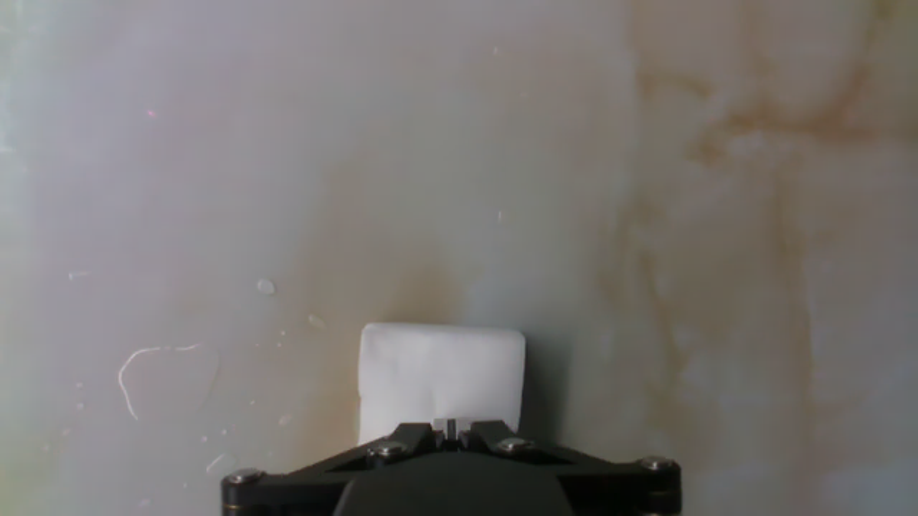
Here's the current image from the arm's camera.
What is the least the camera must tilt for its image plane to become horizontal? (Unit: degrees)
2
